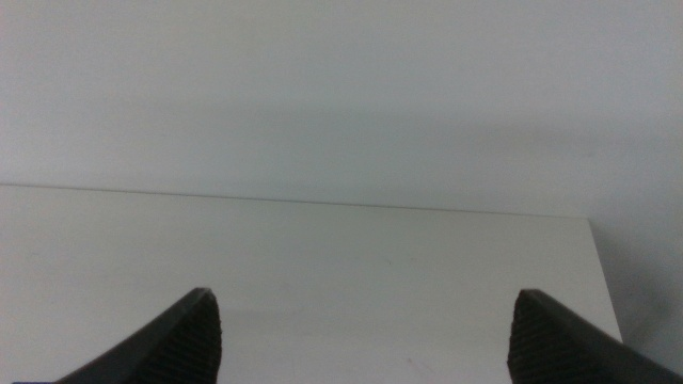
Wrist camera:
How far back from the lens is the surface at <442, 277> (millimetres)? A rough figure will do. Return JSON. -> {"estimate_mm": 589}
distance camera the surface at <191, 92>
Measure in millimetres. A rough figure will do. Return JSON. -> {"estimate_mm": 602}
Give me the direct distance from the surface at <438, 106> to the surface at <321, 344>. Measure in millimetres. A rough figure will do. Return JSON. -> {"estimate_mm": 306}
